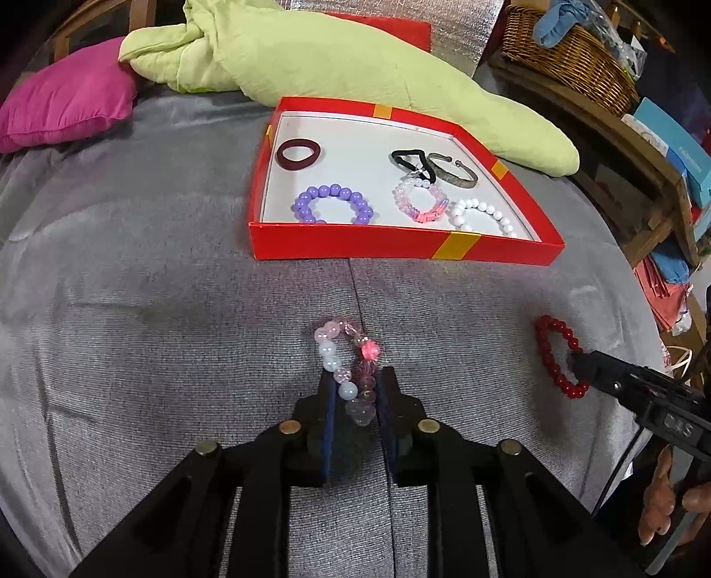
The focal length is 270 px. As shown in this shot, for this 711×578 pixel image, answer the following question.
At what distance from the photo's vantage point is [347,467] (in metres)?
0.108

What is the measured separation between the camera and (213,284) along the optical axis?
0.471 ft

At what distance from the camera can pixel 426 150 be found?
0.946 feet

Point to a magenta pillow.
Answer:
(67,94)

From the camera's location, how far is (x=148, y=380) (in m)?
0.105

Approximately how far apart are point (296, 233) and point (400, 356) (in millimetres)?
89

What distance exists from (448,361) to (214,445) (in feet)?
0.408

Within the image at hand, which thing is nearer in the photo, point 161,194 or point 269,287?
point 269,287

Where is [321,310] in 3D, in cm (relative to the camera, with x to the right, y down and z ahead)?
(-1.8, 0.3, 14.9)

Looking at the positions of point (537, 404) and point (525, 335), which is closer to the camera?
point (537, 404)

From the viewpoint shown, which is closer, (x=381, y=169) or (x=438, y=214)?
(x=438, y=214)

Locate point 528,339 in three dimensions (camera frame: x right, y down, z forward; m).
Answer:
(0.123, 0.024, 0.165)

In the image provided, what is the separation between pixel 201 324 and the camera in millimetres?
129

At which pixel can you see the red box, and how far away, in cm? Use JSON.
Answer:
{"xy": [400, 249], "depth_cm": 17.4}

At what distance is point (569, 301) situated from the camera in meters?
0.200

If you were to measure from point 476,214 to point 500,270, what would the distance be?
0.064 meters

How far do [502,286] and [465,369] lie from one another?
0.083 m

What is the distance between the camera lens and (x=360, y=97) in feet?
0.966

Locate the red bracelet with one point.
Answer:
(556,356)

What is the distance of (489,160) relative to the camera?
285 mm

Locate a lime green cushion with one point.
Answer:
[356,58]

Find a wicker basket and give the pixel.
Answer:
(573, 49)
